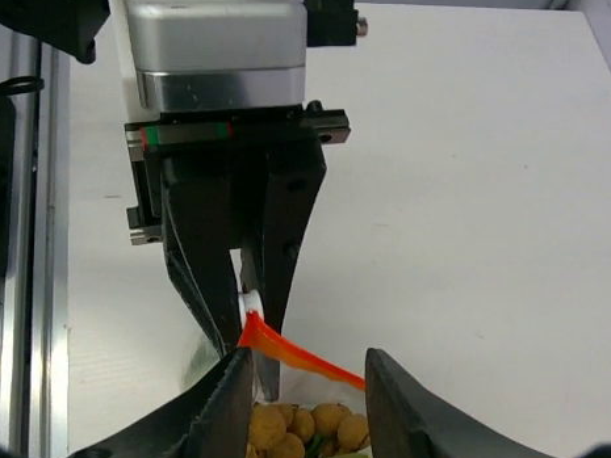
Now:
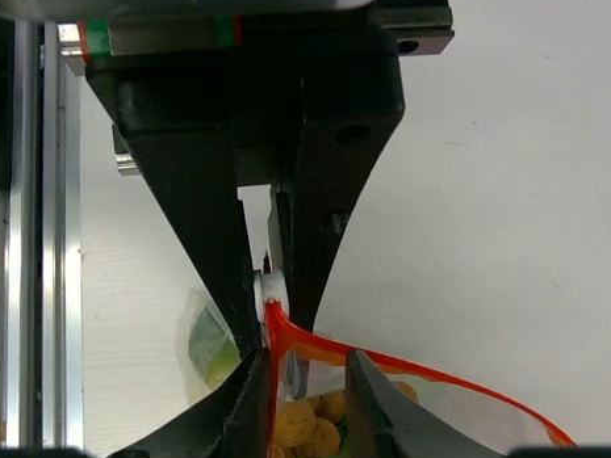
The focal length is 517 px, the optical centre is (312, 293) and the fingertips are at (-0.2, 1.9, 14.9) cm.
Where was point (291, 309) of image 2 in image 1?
[265, 316]
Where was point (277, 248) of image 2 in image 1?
[252, 279]
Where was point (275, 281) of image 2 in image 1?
[252, 297]
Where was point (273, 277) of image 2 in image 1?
[251, 295]
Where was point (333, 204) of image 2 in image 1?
[288, 236]
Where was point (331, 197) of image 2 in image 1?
[287, 231]
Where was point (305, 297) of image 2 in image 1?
[273, 311]
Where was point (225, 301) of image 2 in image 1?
[218, 314]
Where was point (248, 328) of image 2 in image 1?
[234, 337]
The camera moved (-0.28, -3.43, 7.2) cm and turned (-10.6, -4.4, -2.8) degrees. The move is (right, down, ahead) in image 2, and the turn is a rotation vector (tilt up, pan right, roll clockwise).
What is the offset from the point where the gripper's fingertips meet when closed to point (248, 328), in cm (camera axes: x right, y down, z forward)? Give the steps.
In image 1: (234, 337)
Lens distortion: small
Without the rotation = (234, 337) rotated by (10.6, 4.4, 2.8) degrees = (274, 238)
Parallax in y = 238 − 328 = -90 px
Pixels from centre = 238 − 293 = -55 px
Depth = (focal length × move down − pixels from centre × move ahead) ÷ parallax = (517 × (-3.43) − (-55) × 7.2) ÷ (-90) = (-1773.31 − (-396)) ÷ (-90) = -1377.31 ÷ (-90) = 15.3 cm
Right of the camera = (x − centre x) × depth ÷ focal length = (248 − 312) × 15.3 ÷ 517 = -1.9 cm
Down from the camera = (y − centre y) × depth ÷ focal length = (328 − 293) × 15.3 ÷ 517 = 1.0 cm
From the fingertips = (right, down, depth) − fingertips = (-1.9, 1.0, 15.3) − (-0.2, 1.9, 14.9) = (-1.7, -0.9, 0.4) cm
Would the fingertips close on that exact spot? maybe
